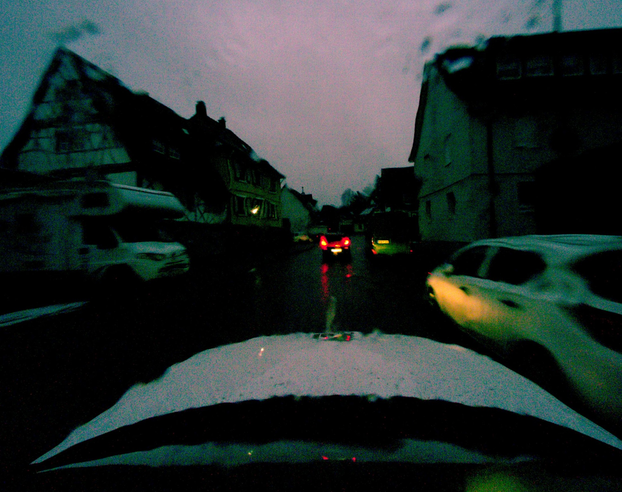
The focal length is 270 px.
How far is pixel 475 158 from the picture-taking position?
403 inches

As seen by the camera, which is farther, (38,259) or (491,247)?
(38,259)

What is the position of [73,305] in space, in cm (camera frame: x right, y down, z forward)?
(-508, 124, 635)

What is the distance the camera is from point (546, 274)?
7.13ft

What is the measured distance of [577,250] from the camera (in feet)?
6.57

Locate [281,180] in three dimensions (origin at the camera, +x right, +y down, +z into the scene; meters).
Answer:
(-3.13, -7.03, 29.74)

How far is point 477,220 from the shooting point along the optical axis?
1038 cm

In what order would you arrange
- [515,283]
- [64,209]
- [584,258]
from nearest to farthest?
[584,258] → [515,283] → [64,209]

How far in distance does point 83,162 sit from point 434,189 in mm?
18081

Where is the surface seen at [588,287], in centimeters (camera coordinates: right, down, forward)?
(204, 30, 189)

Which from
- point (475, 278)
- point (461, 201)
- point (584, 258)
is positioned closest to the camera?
point (584, 258)

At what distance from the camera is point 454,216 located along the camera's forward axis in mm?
12235

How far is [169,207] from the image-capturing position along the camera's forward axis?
8697 mm

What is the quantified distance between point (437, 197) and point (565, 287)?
536 inches

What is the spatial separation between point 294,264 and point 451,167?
8.63 m

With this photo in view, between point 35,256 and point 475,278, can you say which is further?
point 35,256

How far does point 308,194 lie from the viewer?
49378 mm

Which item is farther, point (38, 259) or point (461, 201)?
point (461, 201)

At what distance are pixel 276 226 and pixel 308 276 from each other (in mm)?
20138

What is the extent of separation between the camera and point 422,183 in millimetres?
16673

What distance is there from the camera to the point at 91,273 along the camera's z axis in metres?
7.50

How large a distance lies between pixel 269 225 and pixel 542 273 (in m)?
26.0

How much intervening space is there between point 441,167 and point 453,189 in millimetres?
1973
